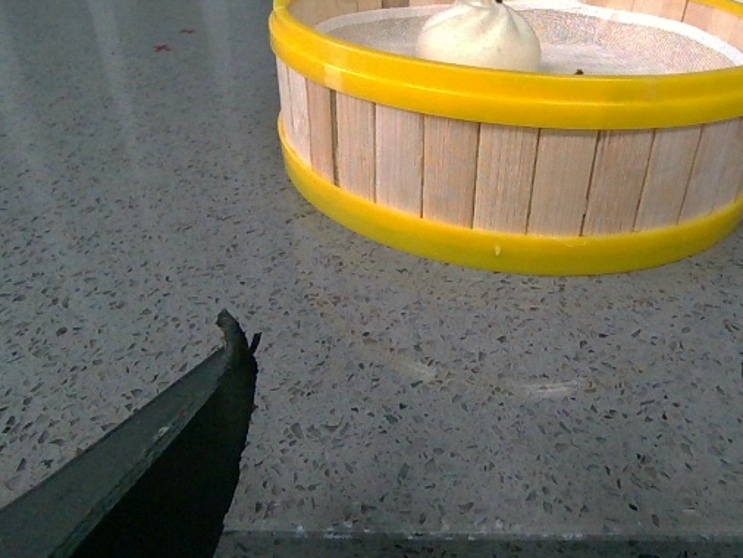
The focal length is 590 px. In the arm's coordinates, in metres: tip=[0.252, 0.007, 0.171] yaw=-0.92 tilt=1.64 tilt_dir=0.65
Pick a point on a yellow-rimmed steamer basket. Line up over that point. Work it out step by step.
Yellow-rimmed steamer basket: at (529, 175)
Where the gripper would land: (478, 529)
Error right in the image ≈ 0.019 m
Error up in the image ≈ 0.086 m
Image right, in the arm's axes = (cos(yaw), sin(yaw)) = (cos(-0.92), sin(-0.92)) = (0.606, -0.796)
Image up, in the arm's axes = (-sin(yaw), cos(yaw)) = (0.796, 0.606)
Move = error right * image right + error up * image up = 0.019 * (0.606, -0.796) + 0.086 * (0.796, 0.606) = (0.080, 0.037) m
Target = tip + move = (0.252, 0.007) + (0.080, 0.037) = (0.332, 0.044) m
Length of the move = sqrt(0.080^2 + 0.037^2) = 0.088 m
Already lined up (within 0.02 m)? 0.088 >= 0.02, so no
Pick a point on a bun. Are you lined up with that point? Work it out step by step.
Bun: at (477, 34)
Where the gripper would land: (478, 529)
Error right in the image ≈ 0.008 m
Error up in the image ≈ 0.180 m
Image right, in the arm's axes = (cos(yaw), sin(yaw)) = (cos(-0.92), sin(-0.92)) = (0.606, -0.796)
Image up, in the arm's axes = (-sin(yaw), cos(yaw)) = (0.796, 0.606)
Move = error right * image right + error up * image up = 0.008 * (0.606, -0.796) + 0.180 * (0.796, 0.606) = (0.148, 0.103) m
Target = tip + move = (0.252, 0.007) + (0.148, 0.103) = (0.400, 0.110) m
Length of the move = sqrt(0.148^2 + 0.103^2) = 0.180 m
Lined up (within 0.02 m)? 0.180 >= 0.02, so no
